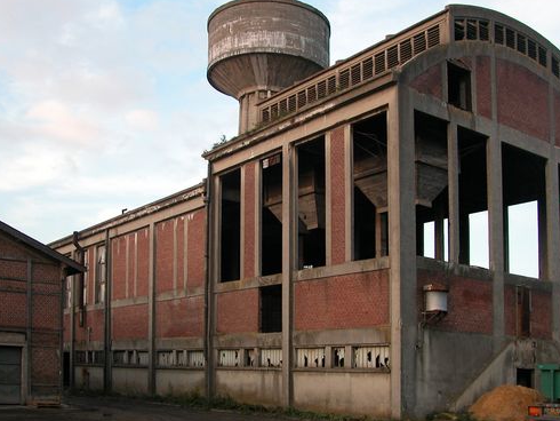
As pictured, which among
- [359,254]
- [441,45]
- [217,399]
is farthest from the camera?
[359,254]

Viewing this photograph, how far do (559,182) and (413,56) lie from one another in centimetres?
1057

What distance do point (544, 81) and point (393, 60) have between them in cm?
708

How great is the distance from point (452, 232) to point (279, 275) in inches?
301

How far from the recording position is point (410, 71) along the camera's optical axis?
26.4m

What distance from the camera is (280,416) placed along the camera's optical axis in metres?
28.2

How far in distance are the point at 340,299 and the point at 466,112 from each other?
7914mm

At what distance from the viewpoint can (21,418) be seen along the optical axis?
25.0m

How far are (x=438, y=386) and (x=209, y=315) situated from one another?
1281 centimetres

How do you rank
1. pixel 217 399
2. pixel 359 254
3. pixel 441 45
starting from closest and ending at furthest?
pixel 441 45 < pixel 217 399 < pixel 359 254

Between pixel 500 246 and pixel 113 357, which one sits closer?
pixel 500 246

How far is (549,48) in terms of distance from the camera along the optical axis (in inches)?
1270

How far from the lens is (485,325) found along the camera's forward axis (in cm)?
2701

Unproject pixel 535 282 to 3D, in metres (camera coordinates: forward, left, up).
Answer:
(29.37, -9.38, -2.62)

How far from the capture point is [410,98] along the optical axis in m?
26.2

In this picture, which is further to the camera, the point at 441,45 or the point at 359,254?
the point at 359,254

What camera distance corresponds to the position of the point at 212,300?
35.2 m

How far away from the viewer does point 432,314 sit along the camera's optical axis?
2501cm

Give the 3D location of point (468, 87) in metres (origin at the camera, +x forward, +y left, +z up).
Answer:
(28.71, -6.72, 4.39)

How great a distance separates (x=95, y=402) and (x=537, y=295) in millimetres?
20157

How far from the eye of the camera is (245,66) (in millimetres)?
41846

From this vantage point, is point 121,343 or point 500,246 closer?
point 500,246

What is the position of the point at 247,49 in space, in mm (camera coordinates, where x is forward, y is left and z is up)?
(41325, 1668, 8232)
